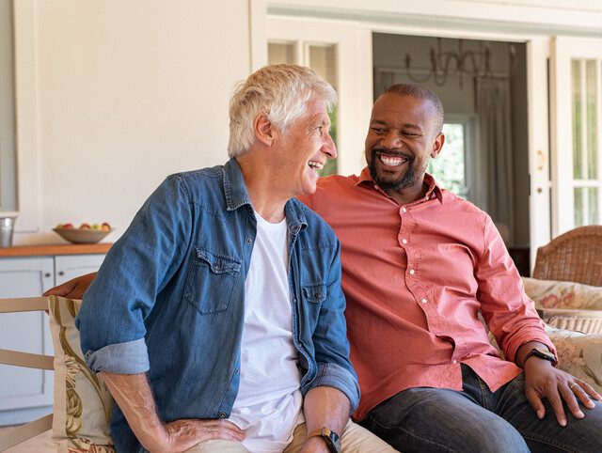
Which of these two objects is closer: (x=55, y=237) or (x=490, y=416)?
(x=490, y=416)

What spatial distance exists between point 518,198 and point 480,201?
431 millimetres

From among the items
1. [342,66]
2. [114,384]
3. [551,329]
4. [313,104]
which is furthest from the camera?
[342,66]

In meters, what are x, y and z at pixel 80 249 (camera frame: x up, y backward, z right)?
(-0.11, -3.65, -1.09)

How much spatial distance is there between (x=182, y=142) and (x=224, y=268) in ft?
9.62

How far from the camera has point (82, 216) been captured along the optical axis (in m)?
4.16

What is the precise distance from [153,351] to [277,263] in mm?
327

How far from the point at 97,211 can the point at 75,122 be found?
0.52 m

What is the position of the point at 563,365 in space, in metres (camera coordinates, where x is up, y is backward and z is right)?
(-0.37, -1.97, 0.70)

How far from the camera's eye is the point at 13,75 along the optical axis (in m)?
4.07

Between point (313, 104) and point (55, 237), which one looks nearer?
point (313, 104)

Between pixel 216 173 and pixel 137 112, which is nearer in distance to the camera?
pixel 216 173

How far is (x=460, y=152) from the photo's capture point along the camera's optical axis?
28.7 ft

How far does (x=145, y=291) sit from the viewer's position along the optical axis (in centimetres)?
141

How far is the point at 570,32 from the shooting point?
5.32 metres

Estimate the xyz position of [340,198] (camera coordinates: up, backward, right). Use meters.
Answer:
(0.08, -2.03, 0.11)

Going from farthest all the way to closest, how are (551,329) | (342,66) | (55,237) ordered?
(342,66) > (55,237) > (551,329)

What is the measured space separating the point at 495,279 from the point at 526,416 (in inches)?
16.3

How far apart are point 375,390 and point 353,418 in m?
0.10

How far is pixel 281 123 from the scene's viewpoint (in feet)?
5.37

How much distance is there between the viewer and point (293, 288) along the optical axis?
163 cm

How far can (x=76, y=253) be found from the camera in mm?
3658

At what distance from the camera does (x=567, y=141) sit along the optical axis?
5.32 meters
